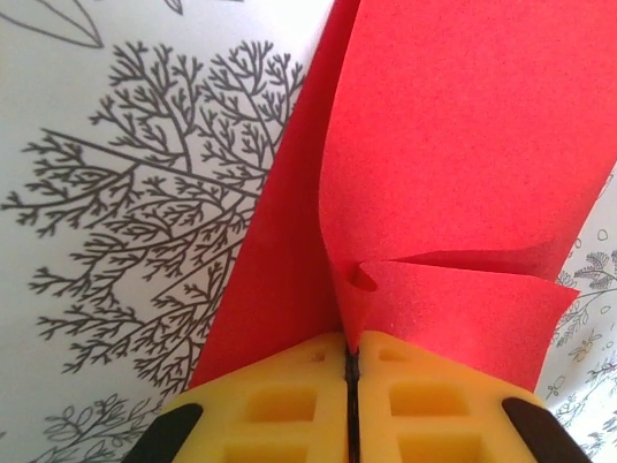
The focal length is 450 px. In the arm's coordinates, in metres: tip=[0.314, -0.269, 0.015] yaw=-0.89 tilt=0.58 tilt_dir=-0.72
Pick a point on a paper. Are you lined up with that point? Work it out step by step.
Paper: pixel (489, 82)
Going straight down, the gripper lands at: (348, 347)
Offset right in the picture ≈ 0.032 m
Offset up in the picture ≈ 0.052 m
Picture right, in the arm's axes = (cos(yaw), sin(yaw)) = (cos(-0.89), sin(-0.89)) = (0.629, -0.777)
Picture up, in the arm's axes = (-sin(yaw), cos(yaw)) = (0.777, 0.629)
Move = offset right × picture right + offset up × picture up = 0.032 × (0.629, -0.777) + 0.052 × (0.777, 0.629) = (0.061, 0.008) m
Goal = tip + move = (0.314, -0.269) + (0.061, 0.008) = (0.375, -0.261) m
Distance to move = √(0.061² + 0.008²) = 0.062 m
Lined up (within 0.02 m)? 0.062 ≥ 0.02, so no
